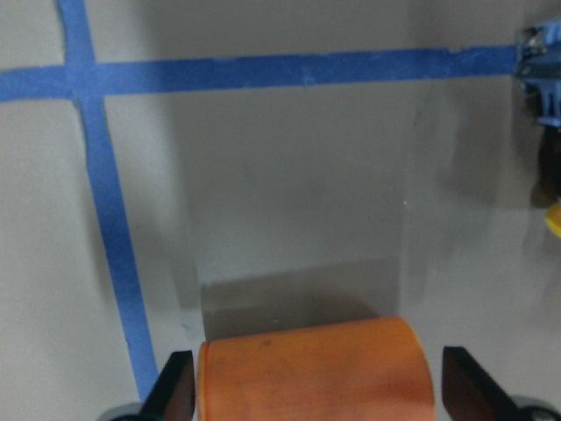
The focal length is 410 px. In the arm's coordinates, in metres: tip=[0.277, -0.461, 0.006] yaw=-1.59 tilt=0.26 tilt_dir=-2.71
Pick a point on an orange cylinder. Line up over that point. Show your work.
Orange cylinder: at (355, 370)
Going straight down, the gripper lands at: (314, 357)
Offset right in the picture ≈ 0.011 m
Offset up in the picture ≈ 0.008 m (as if seen from straight overhead; perspective puts the point's pixel below the landing spot)
Picture right, in the arm's axes = (cos(yaw), sin(yaw)) = (cos(-1.59), sin(-1.59)) = (-0.019, -1.000)
Picture up, in the arm's axes = (-sin(yaw), cos(yaw)) = (1.000, -0.019)
Move = offset right × picture right + offset up × picture up = 0.011 × (-0.019, -1.000) + 0.008 × (1.000, -0.019) = (0.008, -0.011) m
Target = tip + move = (0.277, -0.461) + (0.008, -0.011) = (0.285, -0.472) m
Distance to move = √(0.008² + (-0.011)²) = 0.014 m
Lined up already (within 0.02 m)? 0.014 < 0.02, so yes
